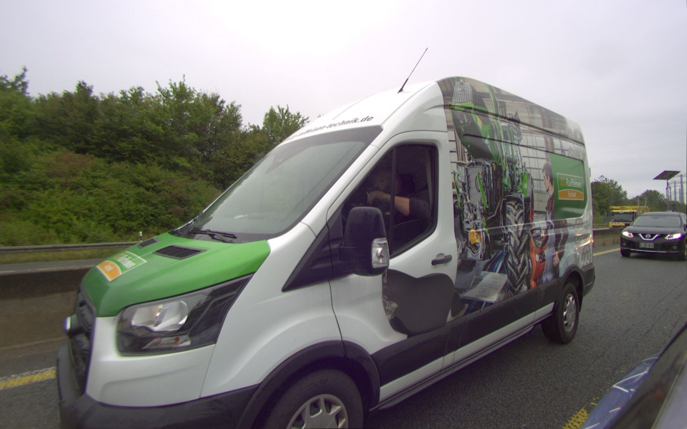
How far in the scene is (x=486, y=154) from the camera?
2.98m

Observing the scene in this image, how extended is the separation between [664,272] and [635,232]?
425 centimetres

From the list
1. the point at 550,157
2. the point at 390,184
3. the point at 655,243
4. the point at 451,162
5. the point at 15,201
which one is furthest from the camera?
the point at 15,201

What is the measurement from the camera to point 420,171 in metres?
3.07

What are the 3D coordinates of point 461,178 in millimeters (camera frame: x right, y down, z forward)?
(936, -239, 2725)

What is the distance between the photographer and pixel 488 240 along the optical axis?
2888mm

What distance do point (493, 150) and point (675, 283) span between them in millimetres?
7915

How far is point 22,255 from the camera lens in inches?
698

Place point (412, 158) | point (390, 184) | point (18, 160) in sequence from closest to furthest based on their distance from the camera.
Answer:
1. point (390, 184)
2. point (412, 158)
3. point (18, 160)

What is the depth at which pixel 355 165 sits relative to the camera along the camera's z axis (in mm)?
2013

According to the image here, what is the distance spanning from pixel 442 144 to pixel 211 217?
6.43 feet

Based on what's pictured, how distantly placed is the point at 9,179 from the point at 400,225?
29105 millimetres

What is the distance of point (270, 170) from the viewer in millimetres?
3571

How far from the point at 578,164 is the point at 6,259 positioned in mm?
22974

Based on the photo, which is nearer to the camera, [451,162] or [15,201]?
[451,162]

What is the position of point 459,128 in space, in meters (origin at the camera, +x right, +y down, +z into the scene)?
(0.94, -0.61, 2.76)

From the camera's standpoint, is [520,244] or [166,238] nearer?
[166,238]

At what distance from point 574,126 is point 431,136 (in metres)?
3.09

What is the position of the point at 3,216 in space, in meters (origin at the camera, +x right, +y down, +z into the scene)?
(-18.97, 0.33, 20.07)

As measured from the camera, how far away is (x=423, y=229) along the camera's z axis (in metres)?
2.74

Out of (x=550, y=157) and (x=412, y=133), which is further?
(x=550, y=157)

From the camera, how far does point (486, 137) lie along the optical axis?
306 centimetres

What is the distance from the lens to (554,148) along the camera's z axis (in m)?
3.91
